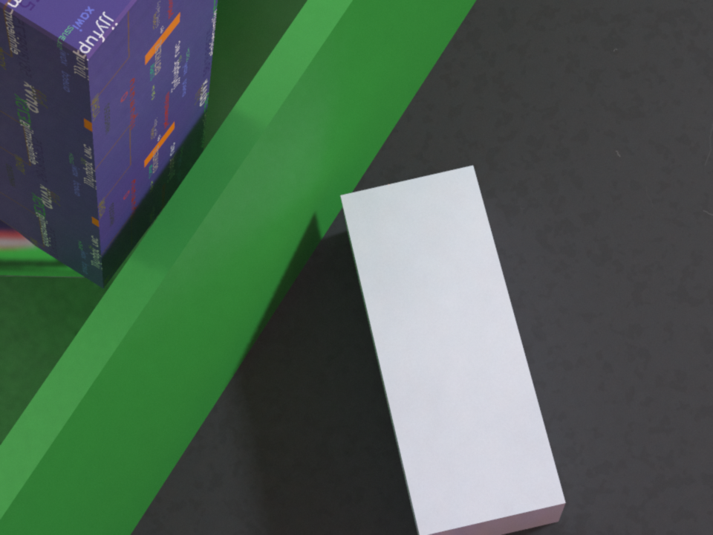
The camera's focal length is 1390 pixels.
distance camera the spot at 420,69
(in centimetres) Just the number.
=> 55.5
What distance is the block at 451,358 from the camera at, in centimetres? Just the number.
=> 49.1
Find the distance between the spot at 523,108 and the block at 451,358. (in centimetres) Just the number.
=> 12.4
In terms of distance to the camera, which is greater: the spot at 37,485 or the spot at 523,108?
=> spot at 523,108
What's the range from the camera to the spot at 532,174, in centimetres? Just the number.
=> 55.1
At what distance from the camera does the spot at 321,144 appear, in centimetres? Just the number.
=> 48.9
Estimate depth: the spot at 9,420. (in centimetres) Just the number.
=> 52.6
